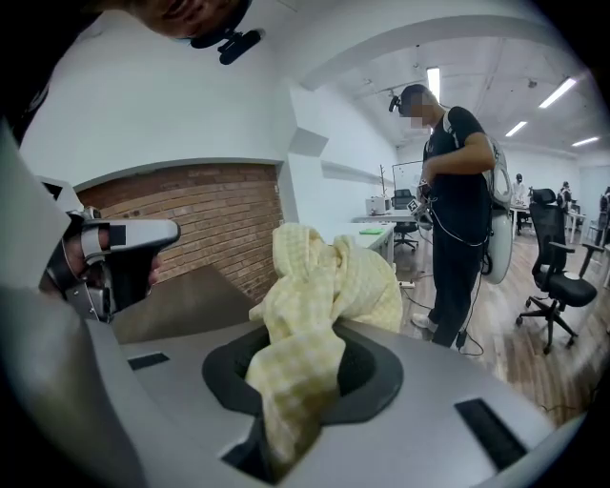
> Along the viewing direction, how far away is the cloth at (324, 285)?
approximately 93 millimetres
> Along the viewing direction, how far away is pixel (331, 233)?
approximately 1152 millimetres
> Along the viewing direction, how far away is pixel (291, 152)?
approximately 1031 millimetres
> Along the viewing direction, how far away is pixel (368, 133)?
approximately 2359 millimetres
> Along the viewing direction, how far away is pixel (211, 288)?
approximately 523 millimetres
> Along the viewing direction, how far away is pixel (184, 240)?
approximately 726 millimetres
